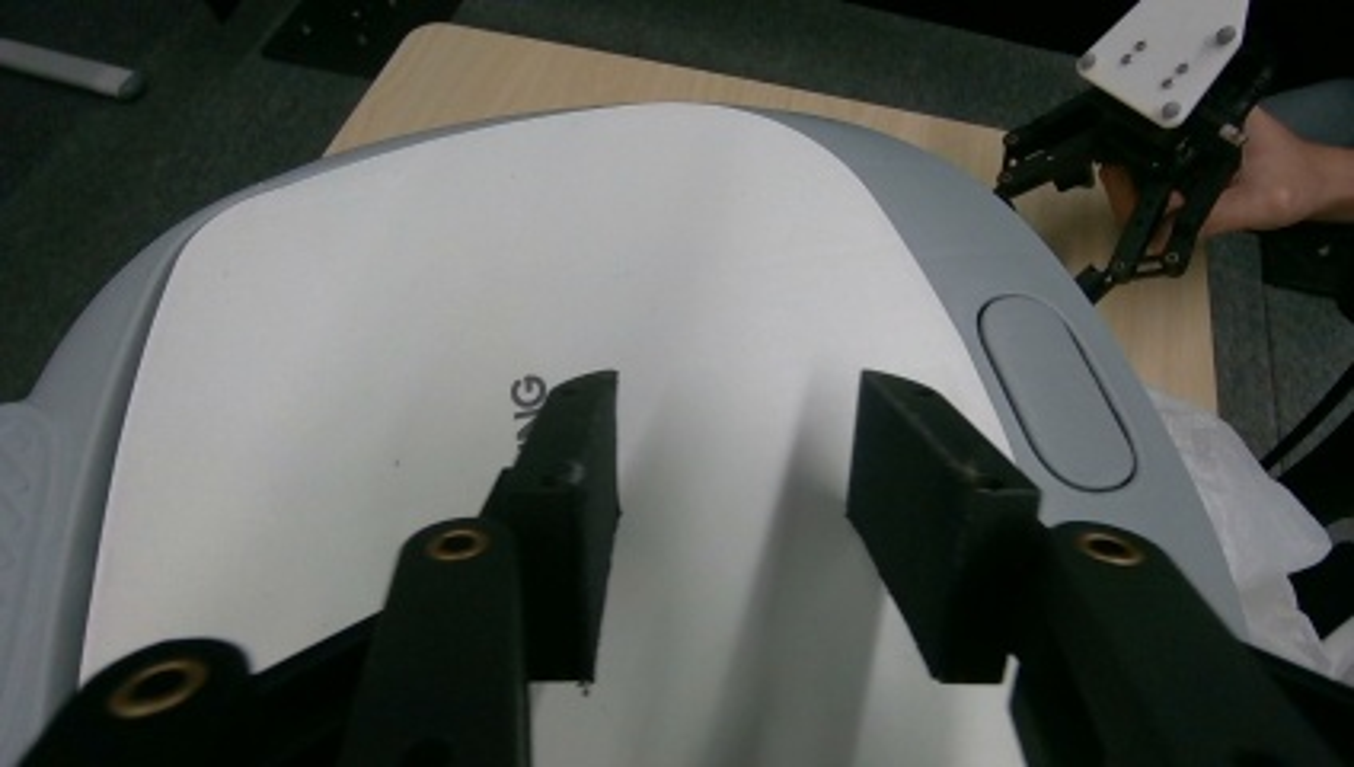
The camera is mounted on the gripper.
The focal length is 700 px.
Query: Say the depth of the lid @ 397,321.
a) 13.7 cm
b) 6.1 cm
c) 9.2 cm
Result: a
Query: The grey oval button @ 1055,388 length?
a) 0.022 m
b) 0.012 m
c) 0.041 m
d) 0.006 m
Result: c
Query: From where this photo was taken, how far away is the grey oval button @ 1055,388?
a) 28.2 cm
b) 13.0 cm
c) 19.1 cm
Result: b
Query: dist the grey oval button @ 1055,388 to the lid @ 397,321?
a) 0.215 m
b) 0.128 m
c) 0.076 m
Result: b
